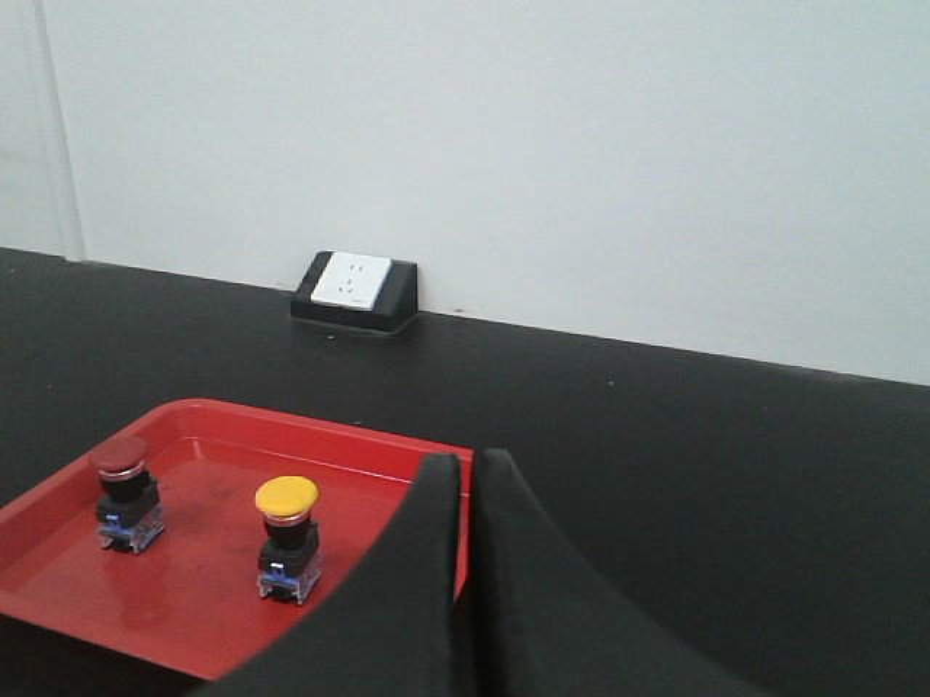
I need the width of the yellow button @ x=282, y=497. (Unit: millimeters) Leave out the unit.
39

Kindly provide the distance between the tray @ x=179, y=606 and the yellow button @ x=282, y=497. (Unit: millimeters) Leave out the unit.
101

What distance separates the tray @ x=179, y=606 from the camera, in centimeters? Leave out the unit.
47.0

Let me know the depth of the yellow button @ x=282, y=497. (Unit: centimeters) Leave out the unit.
45.9

